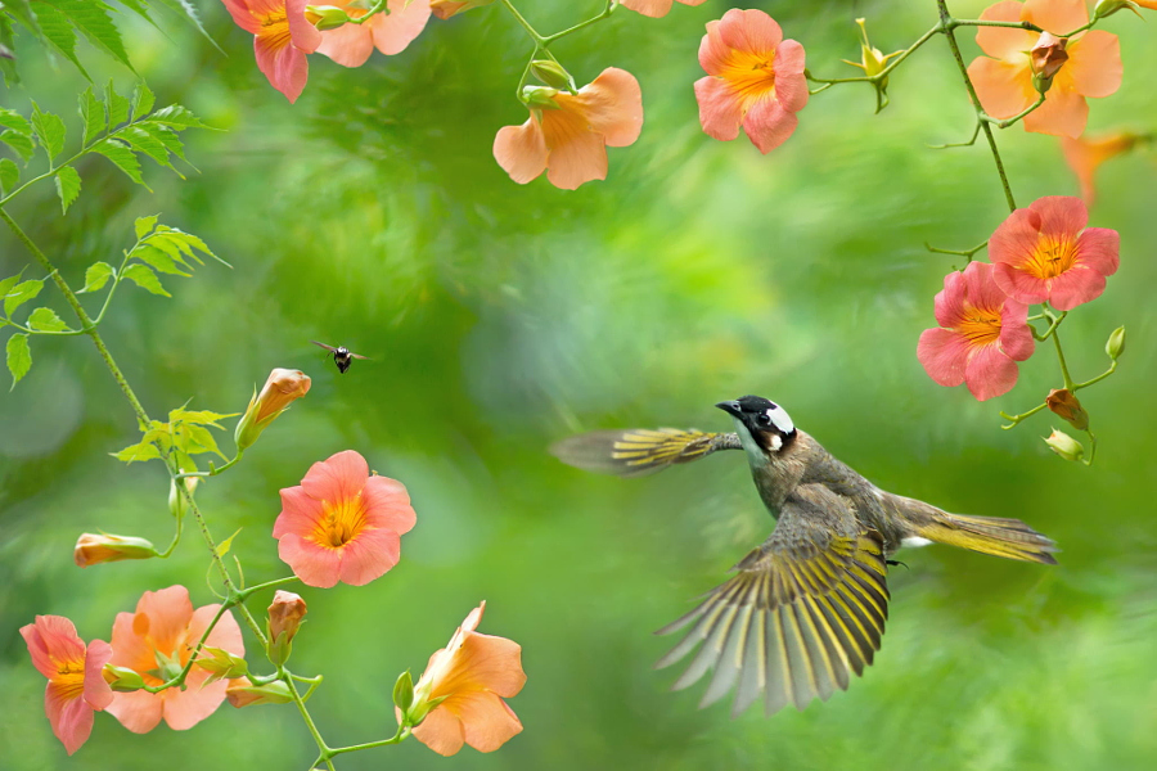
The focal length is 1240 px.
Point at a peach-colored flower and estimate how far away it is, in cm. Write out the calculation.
Pixel: (572, 131)
Endpoints: (504, 168), (642, 93)
Span in the image = sqrt((642 - 504)**2 + (168 - 93)**2) = 157 px
True span ~ 6.5 cm
Depth = focal length * true span / span in the image = 1240 * 6.5 / 157 = 51.3 cm
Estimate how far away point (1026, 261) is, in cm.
45.4
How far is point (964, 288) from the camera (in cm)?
47.1
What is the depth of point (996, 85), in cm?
51.0
